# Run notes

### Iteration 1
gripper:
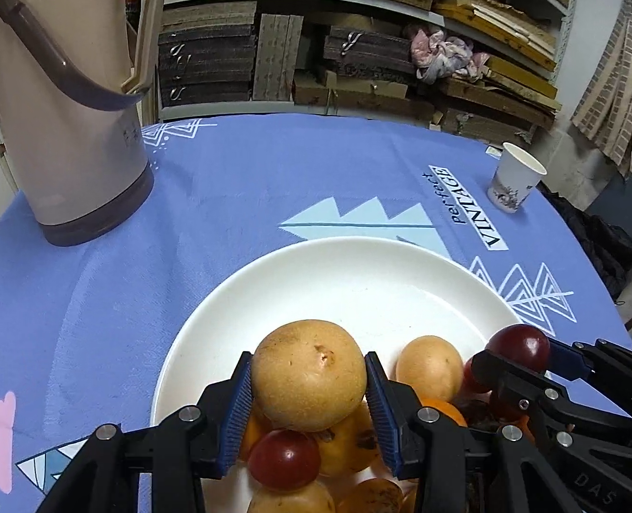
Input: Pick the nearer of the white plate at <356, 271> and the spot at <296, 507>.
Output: I'd say the spot at <296, 507>.
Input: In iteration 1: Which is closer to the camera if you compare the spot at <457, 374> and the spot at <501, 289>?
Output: That would be the spot at <457, 374>.

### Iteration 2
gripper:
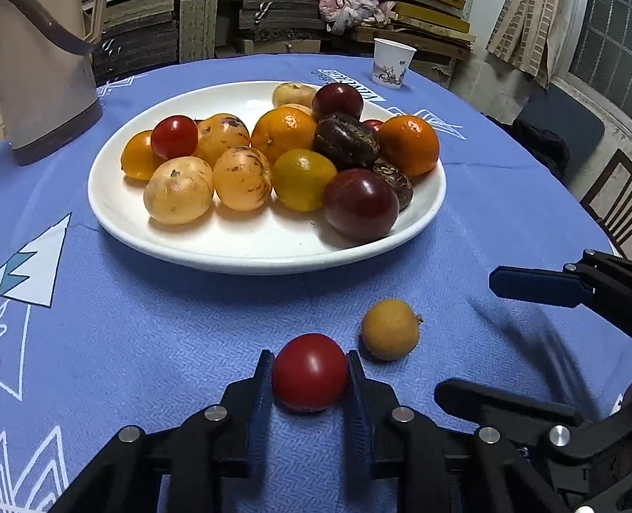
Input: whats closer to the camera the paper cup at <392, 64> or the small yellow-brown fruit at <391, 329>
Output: The small yellow-brown fruit.

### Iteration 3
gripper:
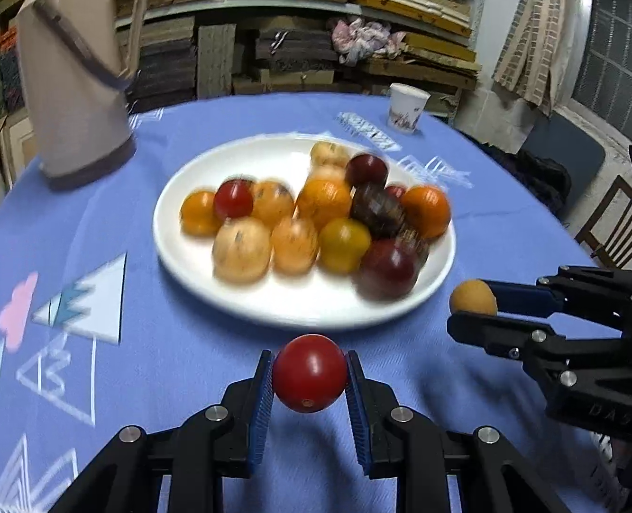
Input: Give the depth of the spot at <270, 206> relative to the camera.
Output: I'd estimate 21.8 cm.
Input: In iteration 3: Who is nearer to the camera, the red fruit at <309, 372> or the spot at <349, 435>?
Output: That's the red fruit at <309, 372>.
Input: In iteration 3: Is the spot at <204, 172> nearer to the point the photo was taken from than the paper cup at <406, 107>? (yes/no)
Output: yes
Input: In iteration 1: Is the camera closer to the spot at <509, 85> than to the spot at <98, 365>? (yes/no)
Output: no
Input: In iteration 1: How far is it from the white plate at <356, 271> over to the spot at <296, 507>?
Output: Somewhere around 15.8 cm.
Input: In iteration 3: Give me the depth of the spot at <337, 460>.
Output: It's roughly 13.3 cm from the lens.
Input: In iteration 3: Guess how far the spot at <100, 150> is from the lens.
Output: Around 29.7 cm.
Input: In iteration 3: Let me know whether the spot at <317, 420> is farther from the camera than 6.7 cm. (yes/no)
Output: yes
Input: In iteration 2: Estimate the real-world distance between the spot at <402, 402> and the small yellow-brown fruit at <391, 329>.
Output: Somewhere around 3.7 cm.
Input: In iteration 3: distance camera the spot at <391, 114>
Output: Its depth is about 48.9 cm.
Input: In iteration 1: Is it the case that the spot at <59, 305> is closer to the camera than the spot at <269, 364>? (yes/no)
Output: no
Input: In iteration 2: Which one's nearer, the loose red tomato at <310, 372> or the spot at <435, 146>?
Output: The nearer one is the loose red tomato at <310, 372>.
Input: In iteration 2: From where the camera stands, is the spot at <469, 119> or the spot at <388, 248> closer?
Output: Closer: the spot at <388, 248>
